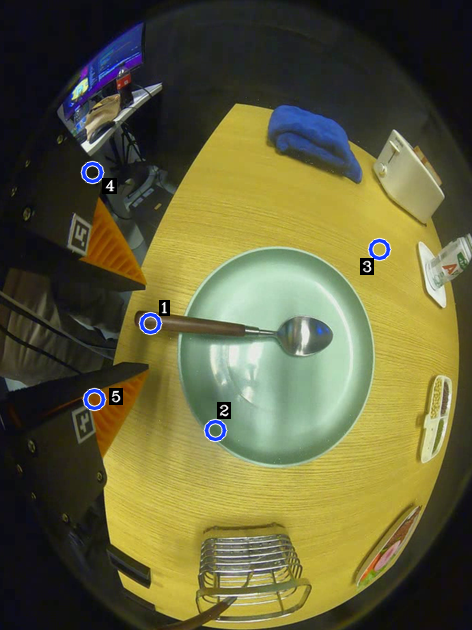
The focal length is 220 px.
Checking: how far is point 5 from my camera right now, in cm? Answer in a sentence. Its depth is about 7.8 centimeters.
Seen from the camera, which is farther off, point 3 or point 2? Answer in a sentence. Point 3 is the more distant one.
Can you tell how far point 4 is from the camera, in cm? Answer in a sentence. Point 4 sits about 6.3 centimeters away.
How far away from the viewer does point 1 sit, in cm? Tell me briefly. 16.6 centimeters.
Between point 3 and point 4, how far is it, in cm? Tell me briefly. About 40.3 centimeters.
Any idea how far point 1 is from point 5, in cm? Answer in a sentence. I'd say 9.4 centimeters.
